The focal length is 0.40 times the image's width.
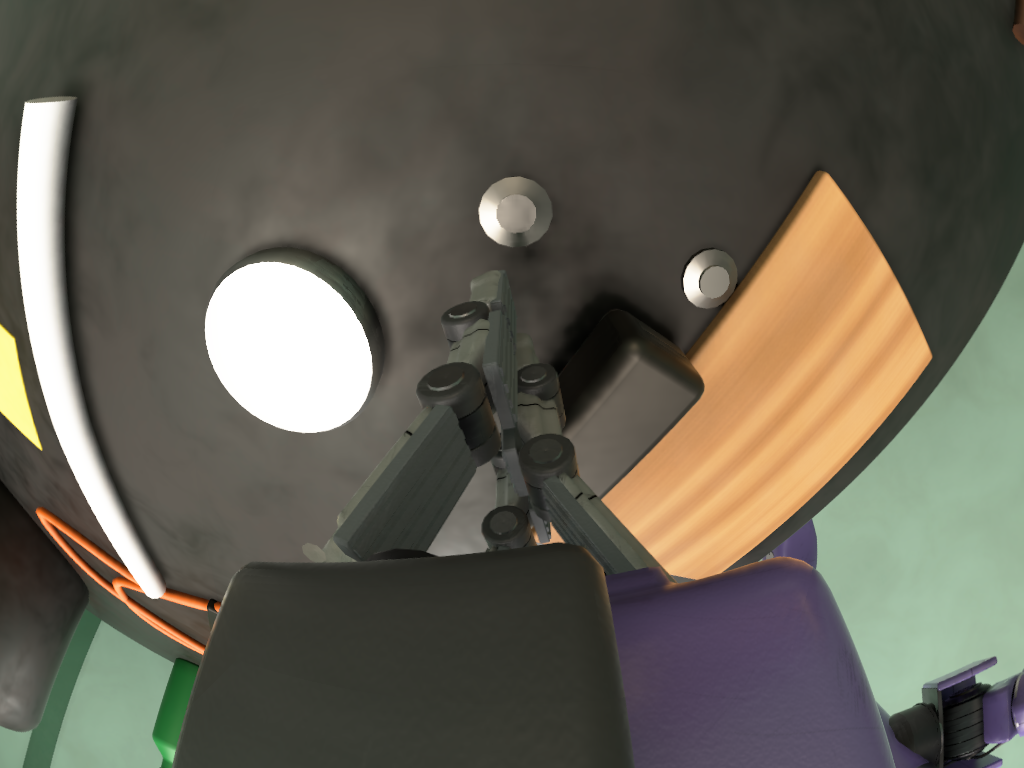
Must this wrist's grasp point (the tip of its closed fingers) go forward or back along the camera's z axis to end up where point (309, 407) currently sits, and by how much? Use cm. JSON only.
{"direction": "forward", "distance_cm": 3.6}

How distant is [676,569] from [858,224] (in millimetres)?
285

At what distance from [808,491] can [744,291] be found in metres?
0.199

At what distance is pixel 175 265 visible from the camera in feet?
0.513

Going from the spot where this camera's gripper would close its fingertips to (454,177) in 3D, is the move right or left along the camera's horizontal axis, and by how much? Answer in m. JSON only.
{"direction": "left", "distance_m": 0.025}

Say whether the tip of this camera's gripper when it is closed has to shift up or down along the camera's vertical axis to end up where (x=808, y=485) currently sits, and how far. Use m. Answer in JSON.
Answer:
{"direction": "down", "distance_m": 0.082}

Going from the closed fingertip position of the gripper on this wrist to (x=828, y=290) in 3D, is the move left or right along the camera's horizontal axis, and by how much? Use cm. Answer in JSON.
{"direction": "right", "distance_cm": 16.6}

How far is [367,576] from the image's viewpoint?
0.025 meters

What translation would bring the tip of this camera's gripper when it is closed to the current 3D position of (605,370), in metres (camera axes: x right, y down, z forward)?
(0.036, -0.002, 0.004)

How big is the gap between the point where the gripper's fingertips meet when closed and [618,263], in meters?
0.070

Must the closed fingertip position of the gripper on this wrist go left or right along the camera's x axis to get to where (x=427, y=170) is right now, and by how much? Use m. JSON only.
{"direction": "left", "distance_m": 0.035}

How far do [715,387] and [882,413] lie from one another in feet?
0.570

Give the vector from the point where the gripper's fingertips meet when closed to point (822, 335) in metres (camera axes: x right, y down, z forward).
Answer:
(0.172, -0.024, 0.027)

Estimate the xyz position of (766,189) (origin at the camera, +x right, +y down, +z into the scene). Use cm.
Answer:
(11.9, -9.1, 15.0)

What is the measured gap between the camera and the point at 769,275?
163mm

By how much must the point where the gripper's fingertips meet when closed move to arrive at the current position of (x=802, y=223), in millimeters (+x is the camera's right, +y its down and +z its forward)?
(136, -73, -6)

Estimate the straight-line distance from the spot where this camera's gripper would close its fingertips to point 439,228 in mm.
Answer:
70

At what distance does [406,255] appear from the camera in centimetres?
16.6

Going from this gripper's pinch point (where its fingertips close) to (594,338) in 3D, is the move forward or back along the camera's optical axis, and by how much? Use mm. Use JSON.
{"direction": "forward", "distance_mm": 23}

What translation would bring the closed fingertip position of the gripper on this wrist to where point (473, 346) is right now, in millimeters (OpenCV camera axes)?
(-11, -6, -53)
